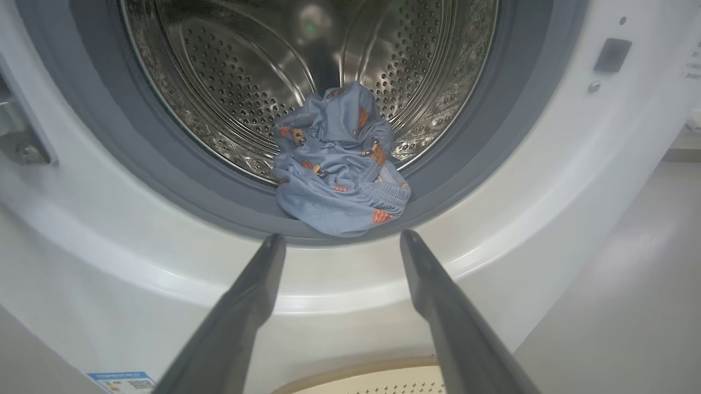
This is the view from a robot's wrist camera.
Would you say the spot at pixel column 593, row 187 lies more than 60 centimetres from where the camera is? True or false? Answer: False
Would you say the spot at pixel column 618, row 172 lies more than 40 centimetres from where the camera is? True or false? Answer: False
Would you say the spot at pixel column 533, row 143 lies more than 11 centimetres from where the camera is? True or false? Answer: True
